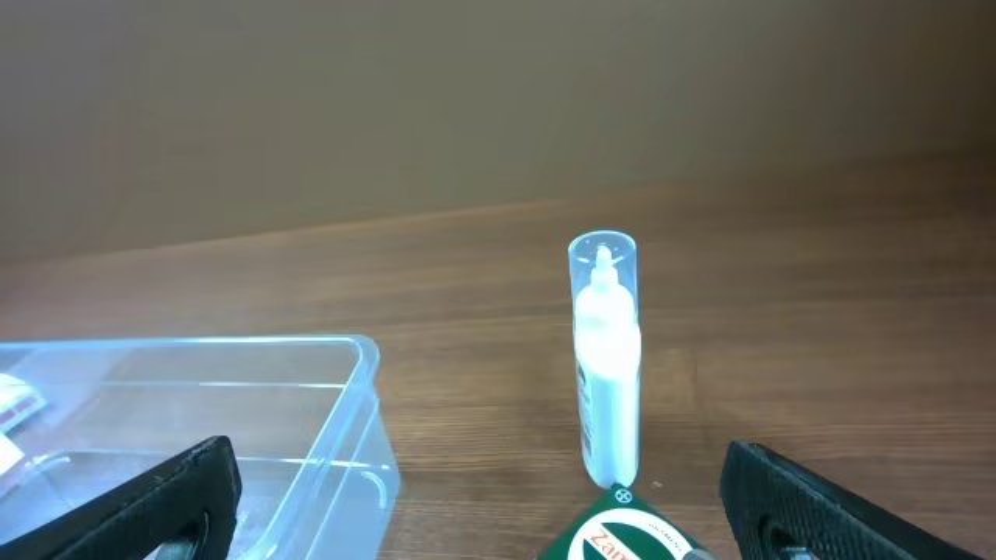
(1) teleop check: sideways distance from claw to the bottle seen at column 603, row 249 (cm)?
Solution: Right: 4.6 centimetres
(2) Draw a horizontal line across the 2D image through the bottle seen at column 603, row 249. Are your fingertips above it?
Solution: No
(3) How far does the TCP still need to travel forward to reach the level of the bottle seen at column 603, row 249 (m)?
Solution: ~0.128 metres
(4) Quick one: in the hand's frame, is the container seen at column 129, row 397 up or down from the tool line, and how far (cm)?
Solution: Down: 13.0 centimetres
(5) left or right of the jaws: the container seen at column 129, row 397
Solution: Left
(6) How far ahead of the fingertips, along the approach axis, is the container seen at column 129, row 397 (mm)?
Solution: ~185 millimetres
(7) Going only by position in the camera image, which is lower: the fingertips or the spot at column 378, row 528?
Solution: The spot at column 378, row 528
